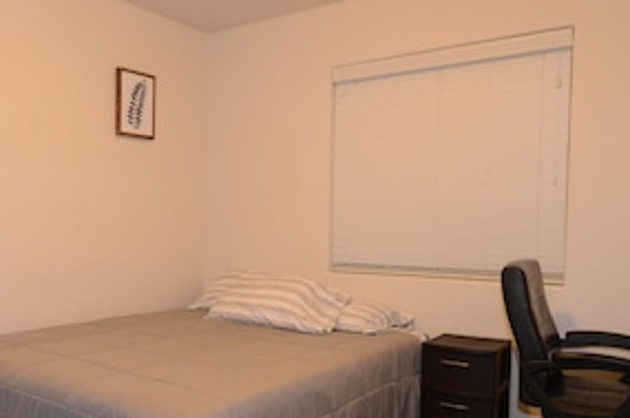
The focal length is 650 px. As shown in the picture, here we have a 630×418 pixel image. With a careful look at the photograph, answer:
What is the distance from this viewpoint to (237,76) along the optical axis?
4505mm

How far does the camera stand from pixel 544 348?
2856 millimetres

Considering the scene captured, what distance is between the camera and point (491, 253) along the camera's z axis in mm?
3707

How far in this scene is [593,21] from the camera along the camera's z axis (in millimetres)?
3498

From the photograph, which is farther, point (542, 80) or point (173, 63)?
point (173, 63)

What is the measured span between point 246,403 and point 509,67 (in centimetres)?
239

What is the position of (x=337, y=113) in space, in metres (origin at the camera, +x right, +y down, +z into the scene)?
(0.10, -0.57, 4.14)

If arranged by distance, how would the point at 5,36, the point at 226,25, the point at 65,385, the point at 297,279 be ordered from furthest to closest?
the point at 226,25 → the point at 297,279 → the point at 5,36 → the point at 65,385

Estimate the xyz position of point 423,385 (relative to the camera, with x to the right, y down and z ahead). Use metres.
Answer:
(0.51, 0.89, 3.38)

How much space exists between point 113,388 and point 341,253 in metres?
2.20

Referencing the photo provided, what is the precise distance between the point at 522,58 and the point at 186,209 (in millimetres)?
2173

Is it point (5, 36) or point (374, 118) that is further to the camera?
point (374, 118)

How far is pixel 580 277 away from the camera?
349 cm

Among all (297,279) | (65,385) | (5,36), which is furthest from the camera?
(297,279)

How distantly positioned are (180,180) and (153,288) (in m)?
0.78

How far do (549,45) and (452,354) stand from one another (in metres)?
1.60

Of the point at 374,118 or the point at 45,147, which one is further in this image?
the point at 374,118

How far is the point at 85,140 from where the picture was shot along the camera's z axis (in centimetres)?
359

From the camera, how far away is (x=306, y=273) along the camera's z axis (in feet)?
13.8

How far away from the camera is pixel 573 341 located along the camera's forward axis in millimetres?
3290

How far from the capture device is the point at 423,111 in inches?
153

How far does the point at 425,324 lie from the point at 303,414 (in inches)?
62.3

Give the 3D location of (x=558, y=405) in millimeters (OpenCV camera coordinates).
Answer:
(924, 789, 2783)
